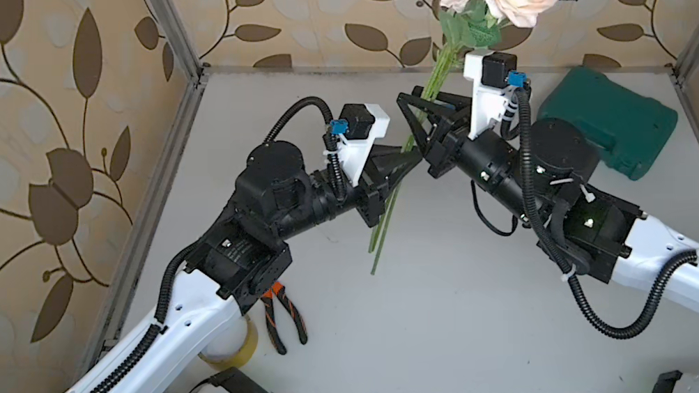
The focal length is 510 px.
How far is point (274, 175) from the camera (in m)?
0.50
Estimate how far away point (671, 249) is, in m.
0.48
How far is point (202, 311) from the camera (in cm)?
47.7
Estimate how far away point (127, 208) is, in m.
1.00
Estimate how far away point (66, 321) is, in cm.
81.3
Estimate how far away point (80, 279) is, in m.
0.86
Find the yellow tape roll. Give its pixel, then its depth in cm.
(243, 355), 80.5 cm
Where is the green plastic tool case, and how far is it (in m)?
(646, 127), 1.051 m
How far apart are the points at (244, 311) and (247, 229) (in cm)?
8.6
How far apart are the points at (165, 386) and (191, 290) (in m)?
0.08
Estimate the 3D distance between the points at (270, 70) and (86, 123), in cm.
44.5
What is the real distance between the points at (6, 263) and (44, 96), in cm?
24.3
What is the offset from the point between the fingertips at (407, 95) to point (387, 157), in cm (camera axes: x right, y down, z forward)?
-2.4, 7.4, 0.3
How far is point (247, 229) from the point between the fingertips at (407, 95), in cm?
23.7
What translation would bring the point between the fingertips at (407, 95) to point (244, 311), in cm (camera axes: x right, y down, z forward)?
-16.5, 22.3, -10.0
